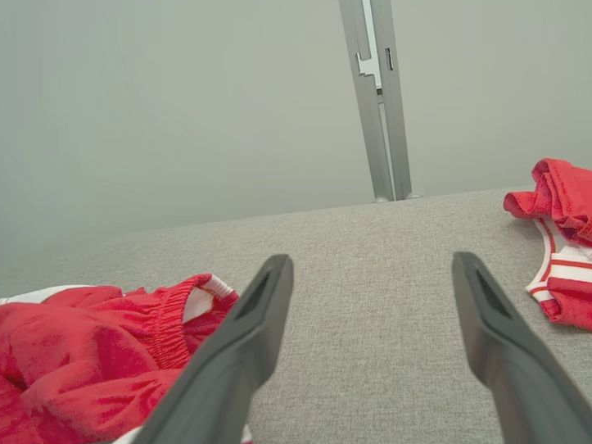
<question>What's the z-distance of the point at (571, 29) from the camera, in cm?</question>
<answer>Approx. 56.9 centimetres.</answer>
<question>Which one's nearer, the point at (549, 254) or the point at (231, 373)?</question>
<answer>The point at (231, 373).</answer>
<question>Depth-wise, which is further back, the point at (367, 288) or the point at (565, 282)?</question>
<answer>The point at (367, 288).</answer>
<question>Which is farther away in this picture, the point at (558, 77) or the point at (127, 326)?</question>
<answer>The point at (558, 77).</answer>
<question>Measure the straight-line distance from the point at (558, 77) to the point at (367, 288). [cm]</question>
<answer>Approx. 54.7 centimetres.</answer>
